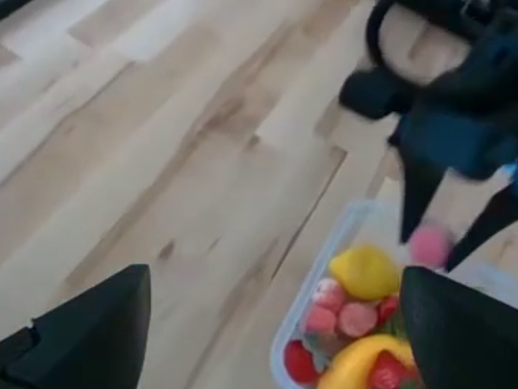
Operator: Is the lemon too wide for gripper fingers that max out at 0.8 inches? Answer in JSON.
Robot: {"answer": true}
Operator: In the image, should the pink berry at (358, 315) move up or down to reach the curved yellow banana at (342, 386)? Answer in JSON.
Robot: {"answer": "down"}
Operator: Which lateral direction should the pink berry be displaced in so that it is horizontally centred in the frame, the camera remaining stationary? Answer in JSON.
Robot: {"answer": "left"}
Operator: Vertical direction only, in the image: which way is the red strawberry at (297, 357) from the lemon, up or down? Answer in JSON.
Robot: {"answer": "down"}
